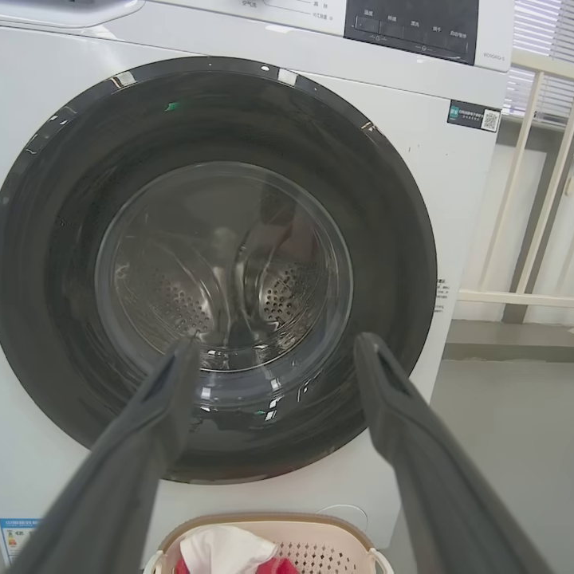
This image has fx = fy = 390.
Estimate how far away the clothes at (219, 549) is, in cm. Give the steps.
Real size ≈ 13.2 cm
Edges: (179, 549), (278, 549)
Size in pixels = 278 - 179 = 99 px
Distance = focal length · real size / size in pixels = 390 · 13.2 / 99 = 52.0 cm
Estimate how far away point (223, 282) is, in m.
0.503
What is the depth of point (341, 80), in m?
0.414
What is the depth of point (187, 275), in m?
0.494
